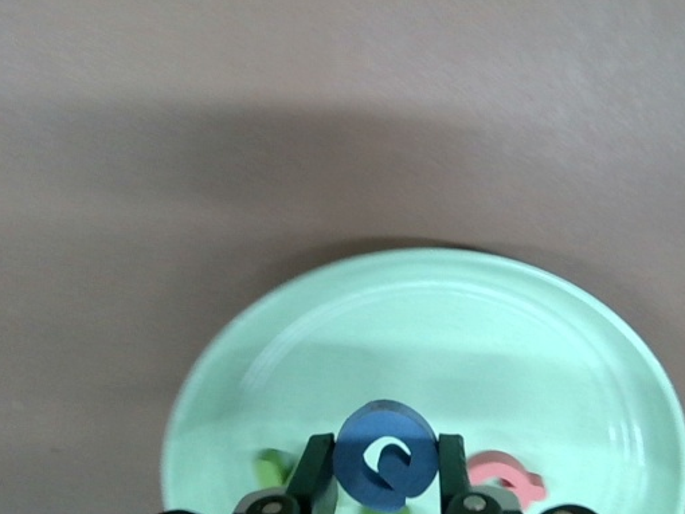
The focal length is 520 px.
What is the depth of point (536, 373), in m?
0.206
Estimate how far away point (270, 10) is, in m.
0.175
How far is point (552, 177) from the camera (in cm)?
18.9
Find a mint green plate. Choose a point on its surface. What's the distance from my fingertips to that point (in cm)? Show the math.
Where the fingertips would meet: at (385, 462), depth: about 16.4 cm
Mint green plate: at (513, 361), depth: about 20.5 cm
Ahead = object depth - fingertip depth = 20.5 - 16.4 = 4.1 cm
Right of the fingertips: about 4.8 cm
Down from the fingertips: about -2.5 cm
Distance = sqrt(ahead^2 + right^2 + down^2) = sqrt(4.1^2 + 4.8^2 + (-2.5)^2) = 6.8 cm
